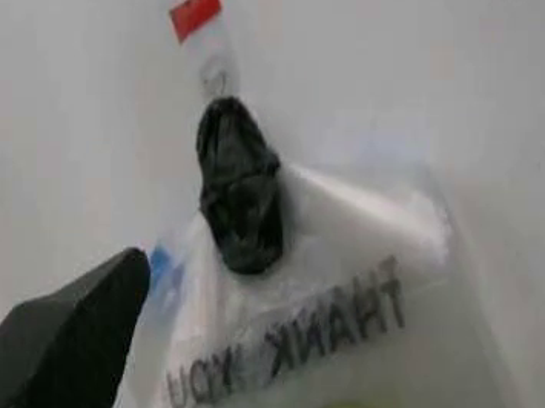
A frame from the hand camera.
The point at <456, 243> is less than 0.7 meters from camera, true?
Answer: Yep.
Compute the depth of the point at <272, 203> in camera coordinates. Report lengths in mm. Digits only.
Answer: 424
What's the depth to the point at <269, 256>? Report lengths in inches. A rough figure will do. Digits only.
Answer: 17
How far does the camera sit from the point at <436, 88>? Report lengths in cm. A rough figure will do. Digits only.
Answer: 41
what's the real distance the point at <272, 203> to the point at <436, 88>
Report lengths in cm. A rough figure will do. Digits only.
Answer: 15
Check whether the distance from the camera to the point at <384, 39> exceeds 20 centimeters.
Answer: Yep.
